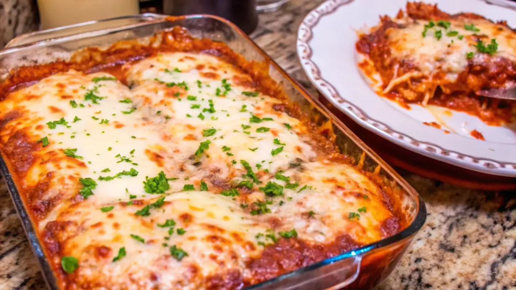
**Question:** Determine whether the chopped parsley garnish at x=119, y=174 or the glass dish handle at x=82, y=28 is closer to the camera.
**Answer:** It looks like the chopped parsley garnish is nearer.

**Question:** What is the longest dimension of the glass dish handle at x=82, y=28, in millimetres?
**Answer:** 146 mm or so.

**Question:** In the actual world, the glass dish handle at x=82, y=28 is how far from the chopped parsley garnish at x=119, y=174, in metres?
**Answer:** ~0.206 m

